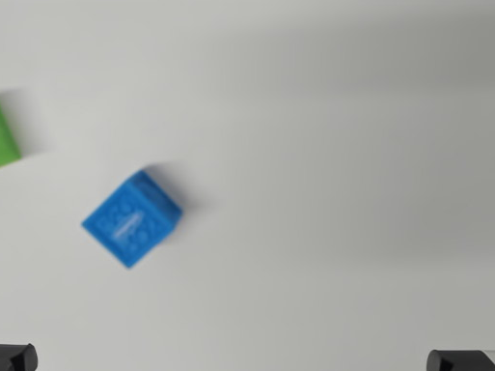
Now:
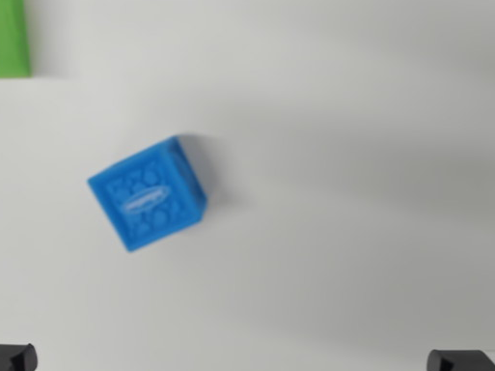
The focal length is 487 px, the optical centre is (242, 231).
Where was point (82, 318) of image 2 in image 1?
[116, 333]
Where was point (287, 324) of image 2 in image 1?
[279, 293]
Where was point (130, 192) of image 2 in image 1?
[115, 223]
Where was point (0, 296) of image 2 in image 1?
[49, 333]
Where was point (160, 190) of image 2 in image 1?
[136, 215]
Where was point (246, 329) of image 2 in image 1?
[248, 307]
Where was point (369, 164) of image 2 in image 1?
[301, 145]
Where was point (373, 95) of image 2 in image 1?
[285, 89]
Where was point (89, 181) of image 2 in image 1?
[82, 224]
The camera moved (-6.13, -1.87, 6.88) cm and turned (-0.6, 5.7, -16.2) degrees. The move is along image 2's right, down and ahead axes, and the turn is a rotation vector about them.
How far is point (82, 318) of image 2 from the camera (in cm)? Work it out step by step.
Match in image 1: (116, 333)
Lens distortion: small
Corrected for the turn = (116, 333) rotated by (0.6, -5.7, 16.2) degrees = (40, 284)
Parallax in x = 40 − 82 = -42 px
Pixels from centre = 40 − 242 = -202 px
Depth = (focal length × move right − pixels from centre × move ahead) / parallax = (487 × (-6.13) − (-202) × 6.88) / (-42) = (-2985.31 − (-1389.76)) / (-42) = -1595.55 / (-42) = 38.0 cm
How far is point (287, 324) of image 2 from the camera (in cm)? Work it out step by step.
Match in image 1: (279, 293)
Lens distortion: small
Corrected for the turn = (279, 293) rotated by (0.6, -5.7, 16.2) degrees = (213, 289)
Parallax in x = 213 − 287 = -74 px
Pixels from centre = 213 − 242 = -29 px
Depth = (focal length × move right − pixels from centre × move ahead) / parallax = (487 × (-6.13) − (-29) × 6.88) / (-74) = (-2985.31 − (-199.52)) / (-74) = -2785.79 / (-74) = 37.6 cm
